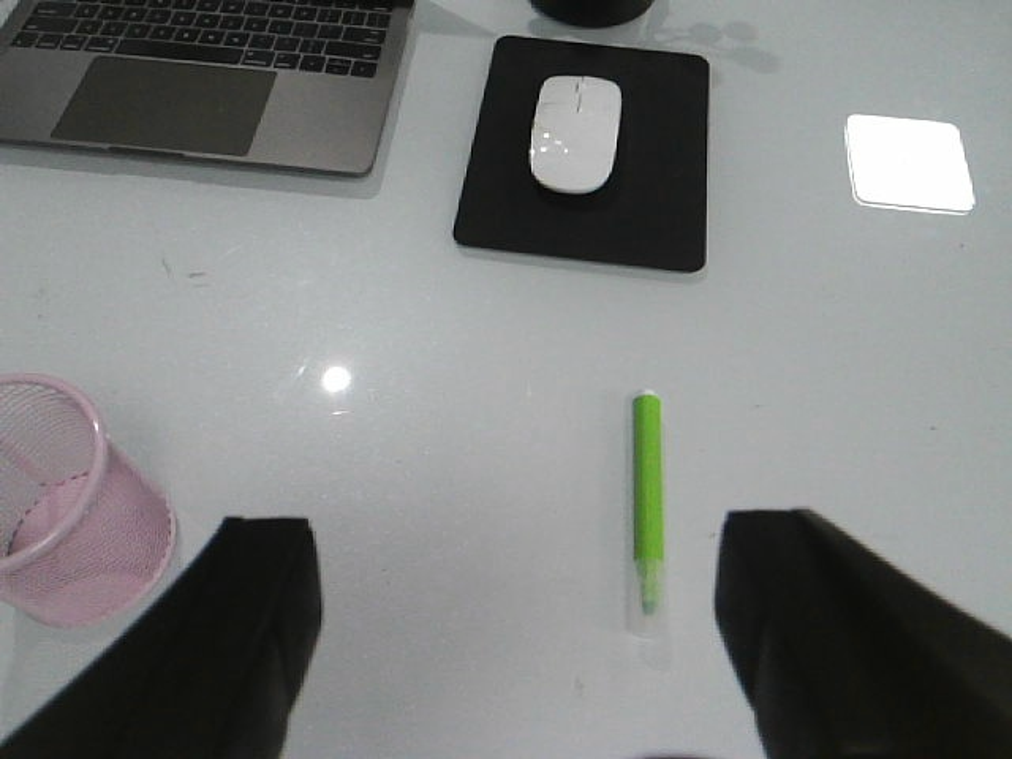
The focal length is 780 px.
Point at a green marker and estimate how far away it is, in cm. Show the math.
Position in the image: (649, 459)
Endpoints: (649, 391), (649, 615)
Apparent size = 615 - 391 = 224 px
Actual size ≈ 11.9 cm
Distance from the camera = focal length * actual size / apparent size = 780 * 11.9 / 224 = 41.4 cm
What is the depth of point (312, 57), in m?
0.577
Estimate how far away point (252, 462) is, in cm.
42.5
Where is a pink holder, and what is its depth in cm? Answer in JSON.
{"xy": [86, 528], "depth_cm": 31.8}
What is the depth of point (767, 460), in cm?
43.1
